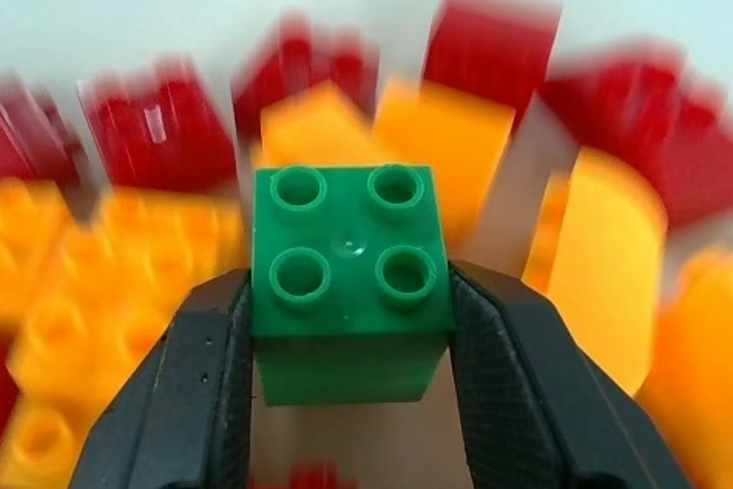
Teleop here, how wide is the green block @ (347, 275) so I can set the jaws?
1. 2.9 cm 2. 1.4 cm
1
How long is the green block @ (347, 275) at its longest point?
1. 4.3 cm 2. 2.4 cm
1
